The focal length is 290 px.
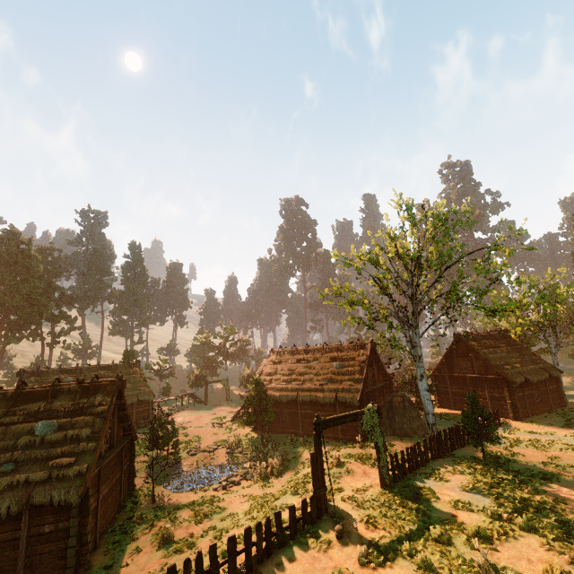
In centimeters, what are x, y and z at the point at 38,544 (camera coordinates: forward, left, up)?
(1237, 1072, -1111)

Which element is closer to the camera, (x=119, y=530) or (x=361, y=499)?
(x=361, y=499)

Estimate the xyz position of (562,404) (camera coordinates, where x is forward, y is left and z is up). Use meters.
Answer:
(28.59, -27.48, -11.75)

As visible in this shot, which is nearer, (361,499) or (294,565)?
(294,565)

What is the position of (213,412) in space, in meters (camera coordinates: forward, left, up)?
(40.06, 10.20, -17.46)

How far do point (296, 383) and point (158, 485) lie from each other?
13362mm

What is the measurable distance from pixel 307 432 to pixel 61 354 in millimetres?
66196

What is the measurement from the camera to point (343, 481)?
15.1m

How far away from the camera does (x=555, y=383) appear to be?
95.5ft

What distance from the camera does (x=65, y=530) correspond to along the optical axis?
12680 mm

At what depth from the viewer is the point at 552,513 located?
10.5m

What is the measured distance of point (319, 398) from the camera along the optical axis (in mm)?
25328

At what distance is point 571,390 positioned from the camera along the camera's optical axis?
40.2 metres

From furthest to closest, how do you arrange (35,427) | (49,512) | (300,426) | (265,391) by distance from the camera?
(265,391) > (300,426) > (35,427) > (49,512)

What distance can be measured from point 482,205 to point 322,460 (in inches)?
3380

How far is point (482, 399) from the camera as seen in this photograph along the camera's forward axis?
92.8 feet

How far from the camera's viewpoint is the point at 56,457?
13.8m

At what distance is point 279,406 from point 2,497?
64.9 feet

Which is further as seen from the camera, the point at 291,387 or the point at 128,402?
the point at 128,402

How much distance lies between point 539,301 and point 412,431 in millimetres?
12352

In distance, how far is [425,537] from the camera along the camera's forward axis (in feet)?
31.9

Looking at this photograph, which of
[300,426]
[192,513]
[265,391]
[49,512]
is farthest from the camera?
[265,391]

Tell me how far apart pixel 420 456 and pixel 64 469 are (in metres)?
17.8
